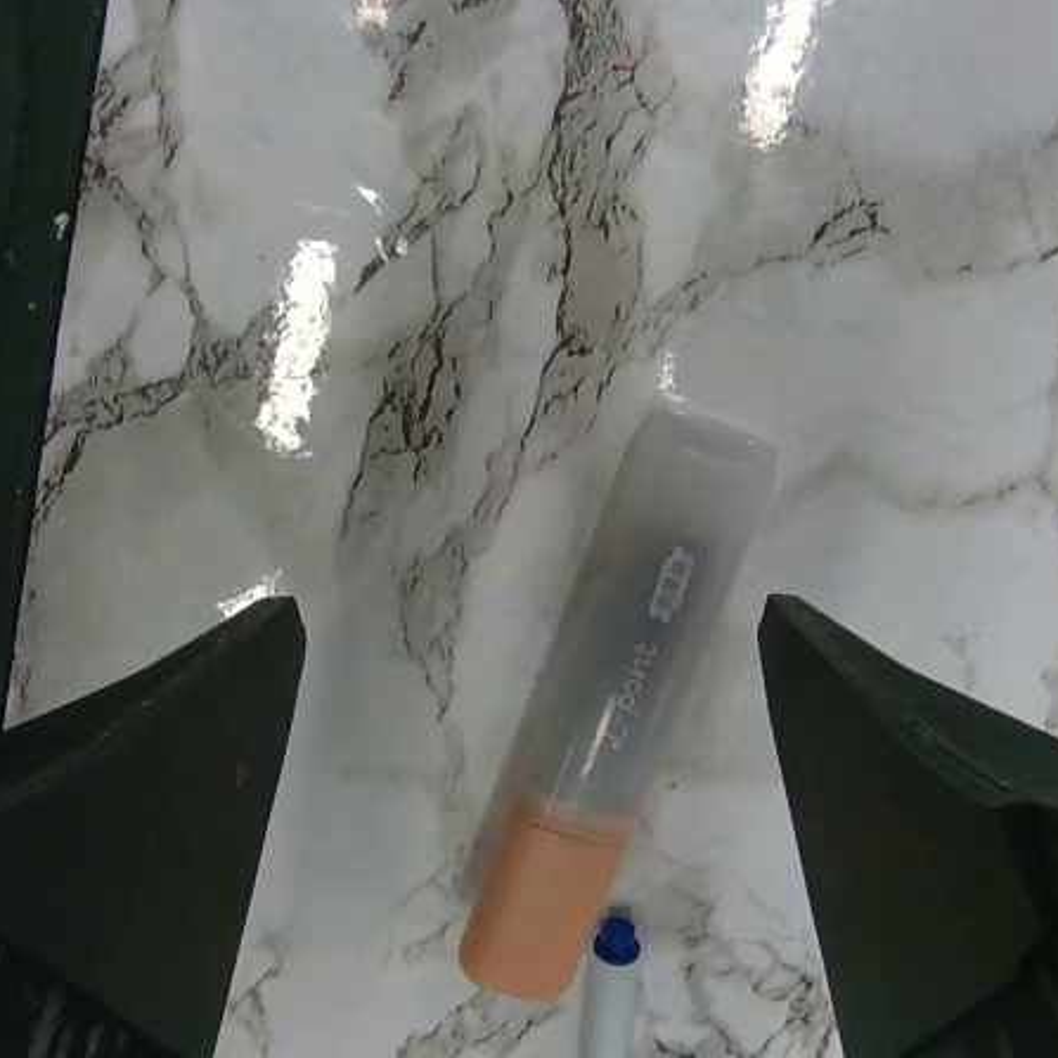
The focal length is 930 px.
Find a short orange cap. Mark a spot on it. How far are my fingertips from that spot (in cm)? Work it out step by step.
Where the fingertips would meet: at (526, 618), depth: about 14.9 cm
Short orange cap: at (545, 893), depth: about 17.1 cm
Forward = object depth - fingertip depth = 17.1 - 14.9 = 2.2 cm
Right of the fingertips: about 0.2 cm
Down from the fingertips: about 5.4 cm
Straight-line distance = sqrt(forward^2 + right^2 + down^2) = sqrt(2.2^2 + 0.2^2 + 5.4^2) = 5.8 cm
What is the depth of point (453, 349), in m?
0.159
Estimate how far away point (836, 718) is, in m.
0.107
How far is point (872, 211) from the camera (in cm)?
15.3
